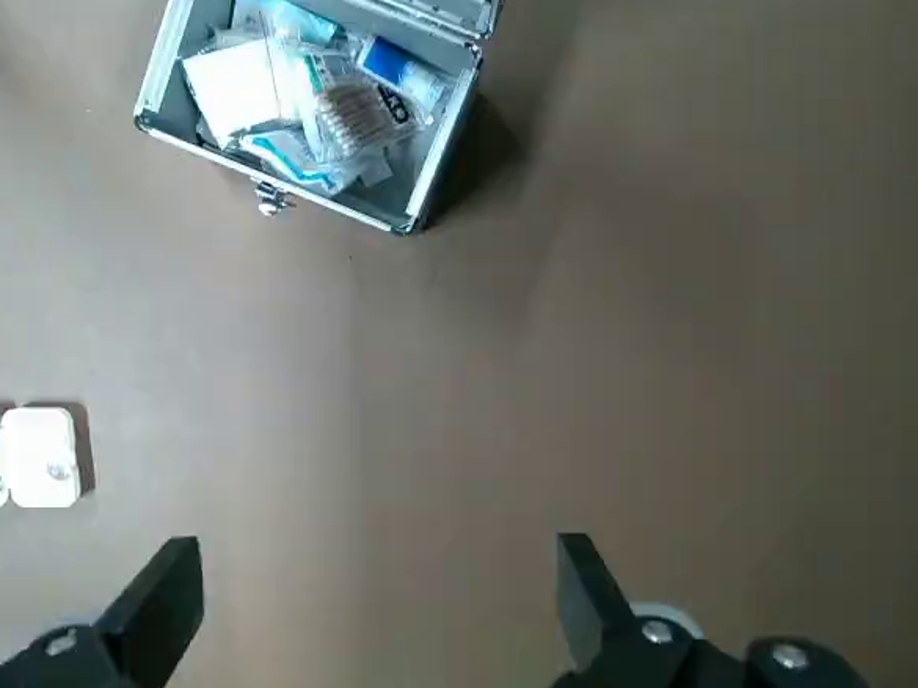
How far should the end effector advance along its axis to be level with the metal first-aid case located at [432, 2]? 33.6 cm
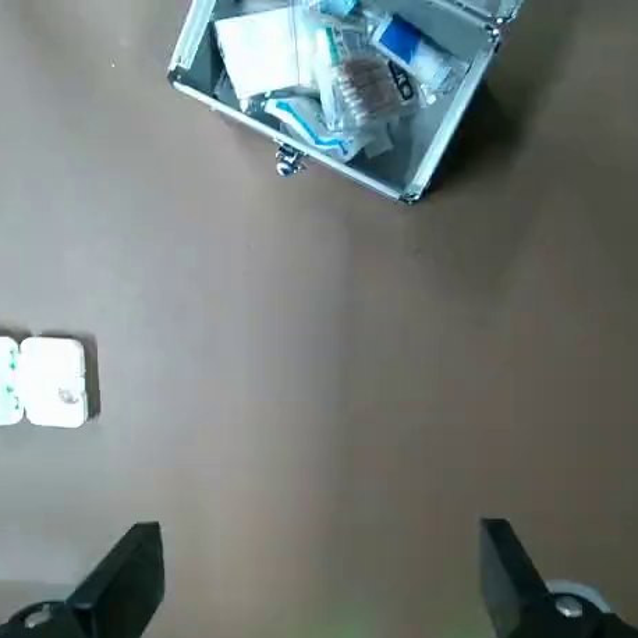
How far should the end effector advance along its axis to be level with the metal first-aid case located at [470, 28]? 33.4 cm
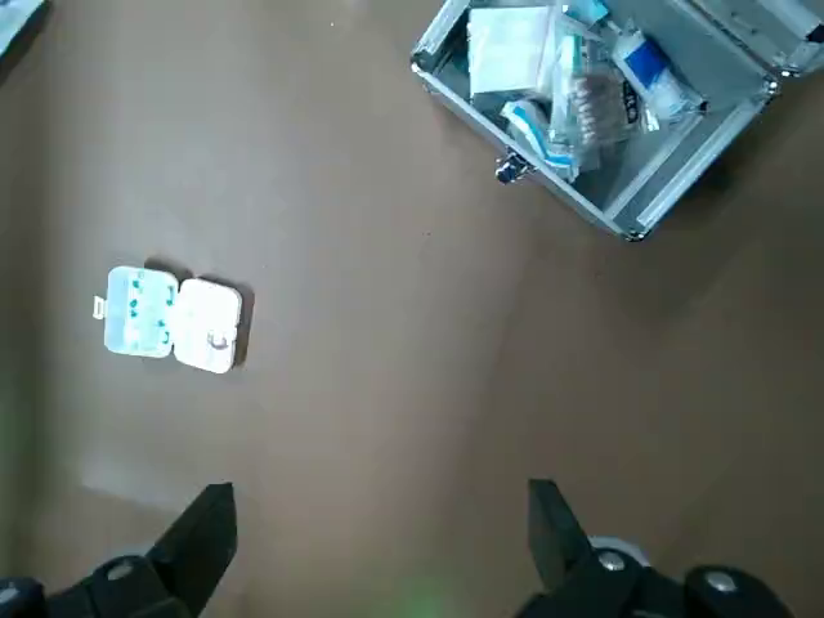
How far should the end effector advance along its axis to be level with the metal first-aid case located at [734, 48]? 25.2 cm
